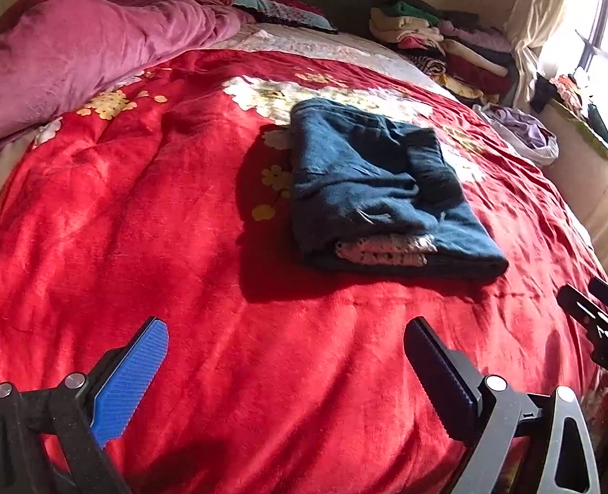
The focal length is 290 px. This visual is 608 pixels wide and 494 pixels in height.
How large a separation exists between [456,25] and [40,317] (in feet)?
7.15

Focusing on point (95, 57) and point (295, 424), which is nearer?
point (295, 424)

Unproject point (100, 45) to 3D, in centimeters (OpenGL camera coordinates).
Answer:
(-29.6, 30.1, -27.6)

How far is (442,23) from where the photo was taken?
1270mm

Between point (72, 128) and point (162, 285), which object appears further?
point (72, 128)

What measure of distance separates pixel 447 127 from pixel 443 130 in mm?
27

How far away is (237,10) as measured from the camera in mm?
1106

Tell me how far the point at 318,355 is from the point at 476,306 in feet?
0.45

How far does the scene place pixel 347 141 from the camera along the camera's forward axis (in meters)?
0.25

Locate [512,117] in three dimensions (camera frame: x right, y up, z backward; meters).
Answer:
(1.270, 0.761, -1.296)

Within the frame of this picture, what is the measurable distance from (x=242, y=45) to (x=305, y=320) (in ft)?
2.81

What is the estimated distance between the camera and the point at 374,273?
0.647 feet

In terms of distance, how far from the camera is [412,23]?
127.3 cm

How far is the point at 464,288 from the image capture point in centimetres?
21.0

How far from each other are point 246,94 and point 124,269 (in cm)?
28.5

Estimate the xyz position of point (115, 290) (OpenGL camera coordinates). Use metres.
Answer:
(-0.111, -0.027, -0.147)

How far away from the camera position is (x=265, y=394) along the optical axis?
0.446 ft

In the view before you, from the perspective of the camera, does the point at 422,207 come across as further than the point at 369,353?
Yes

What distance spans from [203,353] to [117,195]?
0.15 metres

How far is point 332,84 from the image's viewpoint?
1.519ft

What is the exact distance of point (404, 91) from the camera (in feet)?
1.91

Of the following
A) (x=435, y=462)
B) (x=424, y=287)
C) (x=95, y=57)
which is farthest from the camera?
(x=95, y=57)

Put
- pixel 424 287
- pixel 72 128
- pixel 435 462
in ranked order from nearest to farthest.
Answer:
pixel 435 462 < pixel 424 287 < pixel 72 128
